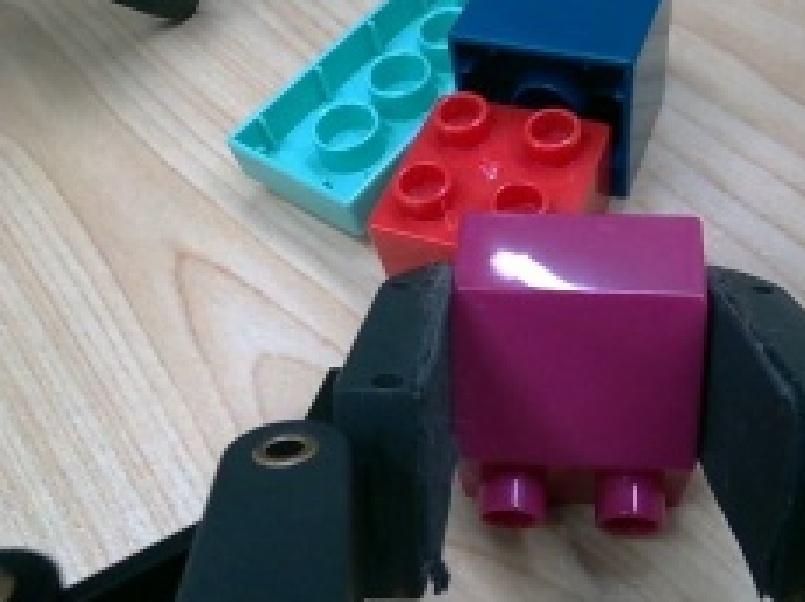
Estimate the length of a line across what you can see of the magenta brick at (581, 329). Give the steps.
Real size ≈ 3.5 cm
Edges: (581, 215), (581, 491)
Apparent size = 491 - 215 = 276 px
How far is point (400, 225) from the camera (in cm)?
11.8
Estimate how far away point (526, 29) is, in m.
0.12
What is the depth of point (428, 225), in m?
0.12
